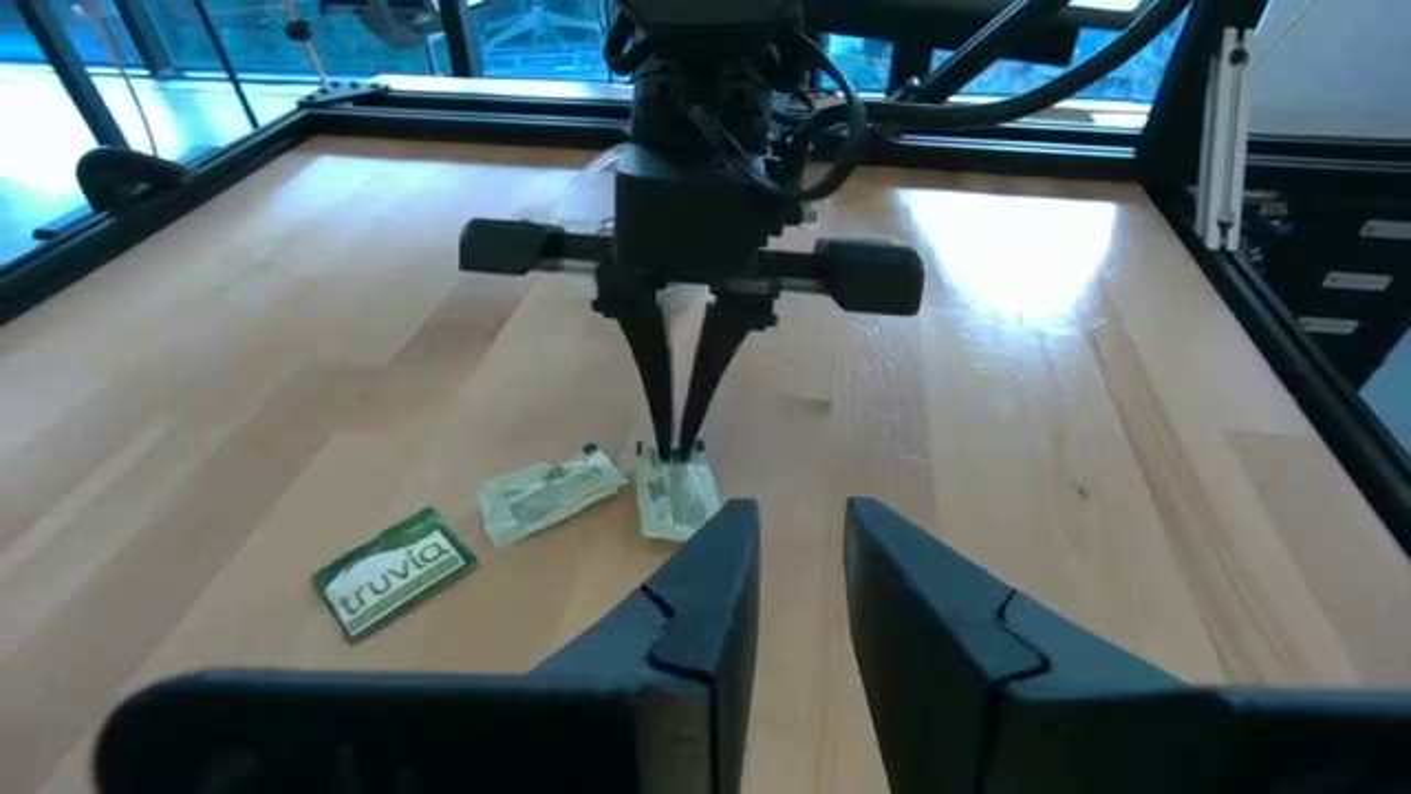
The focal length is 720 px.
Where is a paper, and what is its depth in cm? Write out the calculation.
Position in the image: (541, 495)
Edge pixels: (485, 519), (610, 462)
Size in pixels = √((610 - 485)² + (519 - 462)²) = 137 px
Physical size ≈ 5.8 cm
Depth = focal length × physical size / size in pixels = 720 × 5.8 / 137 = 30.5 cm
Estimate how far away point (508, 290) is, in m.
0.441
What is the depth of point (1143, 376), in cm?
37.6
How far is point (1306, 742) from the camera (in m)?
0.034
